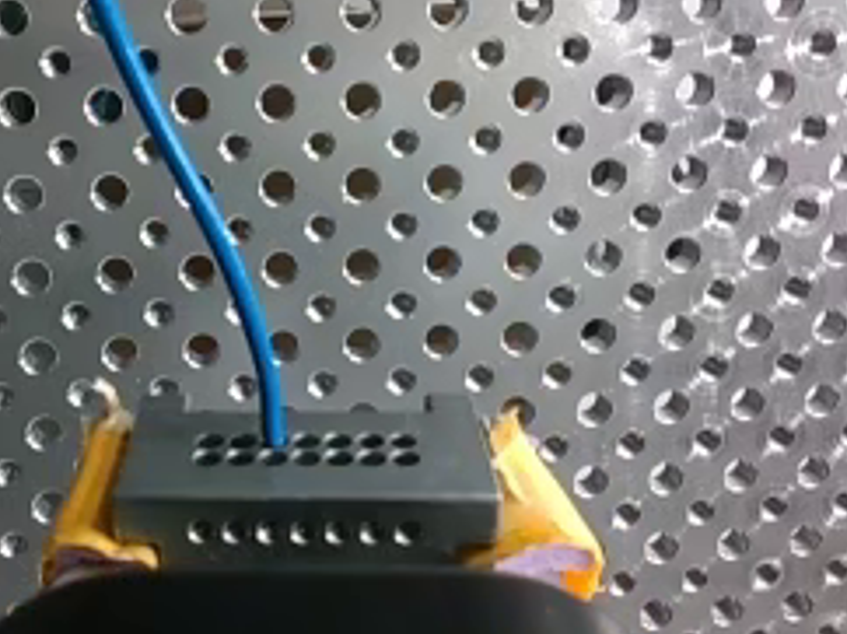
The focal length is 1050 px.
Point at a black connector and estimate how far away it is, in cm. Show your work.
Pixel: (309, 506)
Edges: (120, 481), (495, 481)
Size in the image = 495 − 120 = 375 px
True size ≈ 4.0 cm
Distance from the camera = focal length × true size ÷ size in the image = 1050 × 4.0 ÷ 375 = 11.2 cm
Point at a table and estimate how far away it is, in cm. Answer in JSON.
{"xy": [673, 208], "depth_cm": 26.0}
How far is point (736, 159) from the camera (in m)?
0.258
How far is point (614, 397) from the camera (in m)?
0.272
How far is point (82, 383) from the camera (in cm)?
26.3
